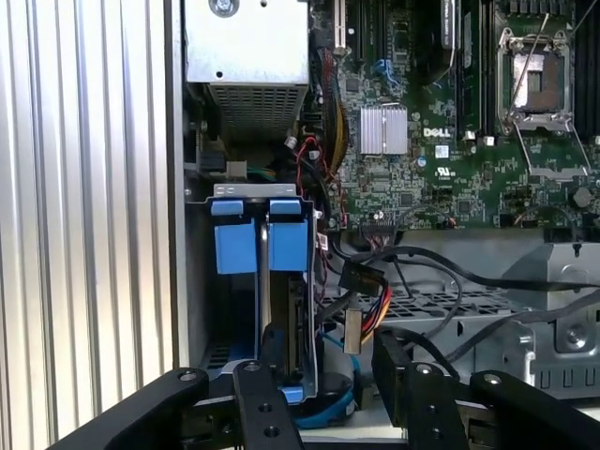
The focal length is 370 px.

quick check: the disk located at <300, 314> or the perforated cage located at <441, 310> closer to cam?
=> disk
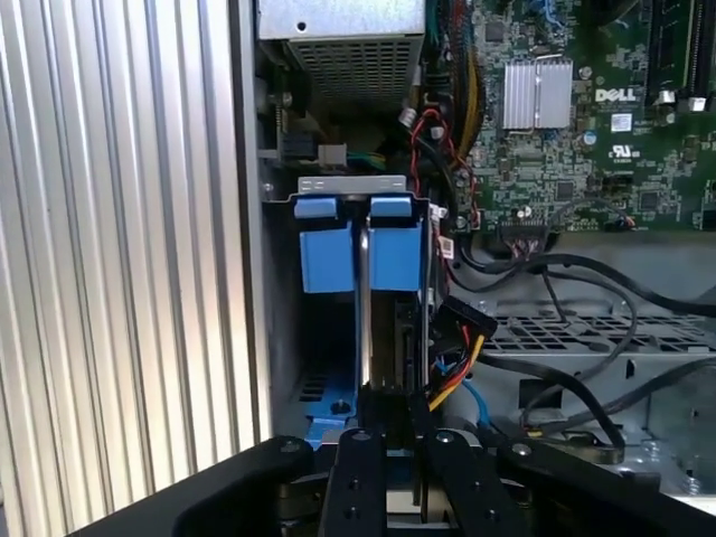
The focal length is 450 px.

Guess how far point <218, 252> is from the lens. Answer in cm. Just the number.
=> 34.5
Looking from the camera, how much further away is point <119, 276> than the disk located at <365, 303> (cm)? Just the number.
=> 15.8
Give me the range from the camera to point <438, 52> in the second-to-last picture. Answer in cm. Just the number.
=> 28.9
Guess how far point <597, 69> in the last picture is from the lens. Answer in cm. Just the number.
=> 29.6
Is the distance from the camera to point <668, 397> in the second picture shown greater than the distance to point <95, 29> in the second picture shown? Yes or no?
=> No.
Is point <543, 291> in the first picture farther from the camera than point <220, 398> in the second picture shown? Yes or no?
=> No.
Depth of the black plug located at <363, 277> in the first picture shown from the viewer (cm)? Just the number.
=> 20.5
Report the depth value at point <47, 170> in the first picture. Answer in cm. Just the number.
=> 33.2
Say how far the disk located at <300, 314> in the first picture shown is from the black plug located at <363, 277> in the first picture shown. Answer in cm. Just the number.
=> 4.1
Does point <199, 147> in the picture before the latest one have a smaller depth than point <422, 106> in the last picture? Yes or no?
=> Yes.
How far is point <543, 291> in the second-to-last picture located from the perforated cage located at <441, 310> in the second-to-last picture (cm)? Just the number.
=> 7.8
